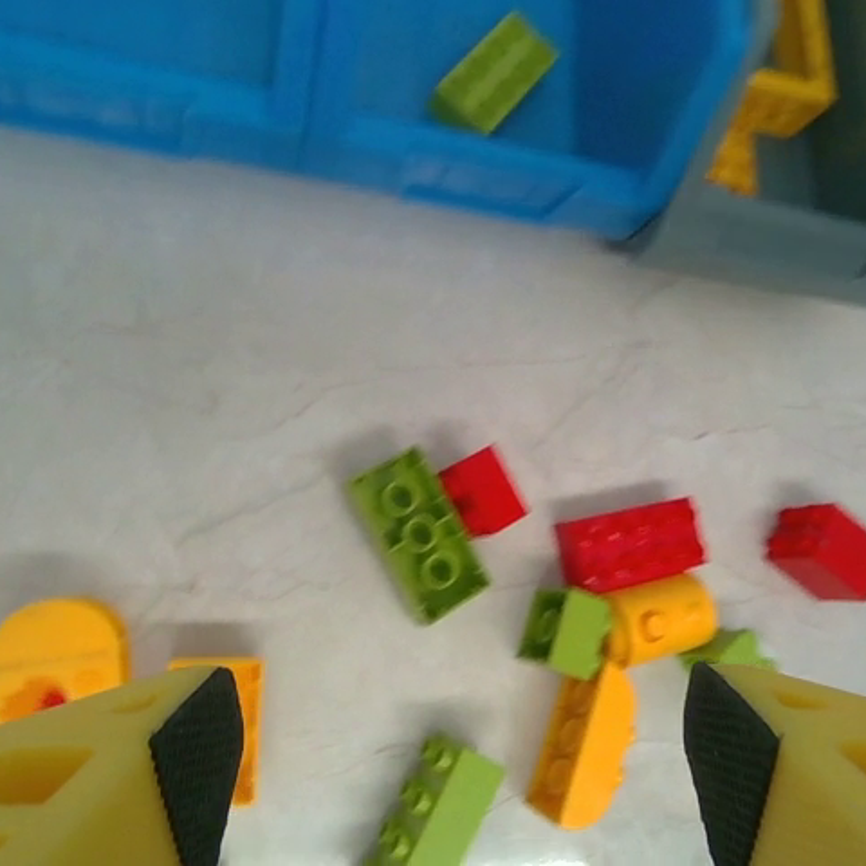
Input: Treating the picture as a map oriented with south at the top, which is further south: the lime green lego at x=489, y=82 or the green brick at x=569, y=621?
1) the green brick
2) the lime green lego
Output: 2
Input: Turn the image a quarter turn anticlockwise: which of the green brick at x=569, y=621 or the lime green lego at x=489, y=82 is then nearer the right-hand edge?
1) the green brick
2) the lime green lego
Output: 1
